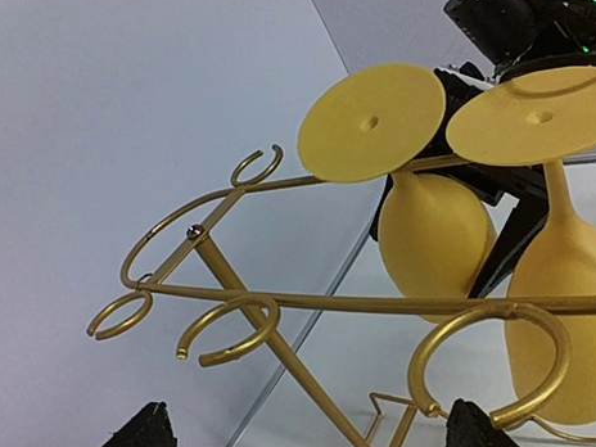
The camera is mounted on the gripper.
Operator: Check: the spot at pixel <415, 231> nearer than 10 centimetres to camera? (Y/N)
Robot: N
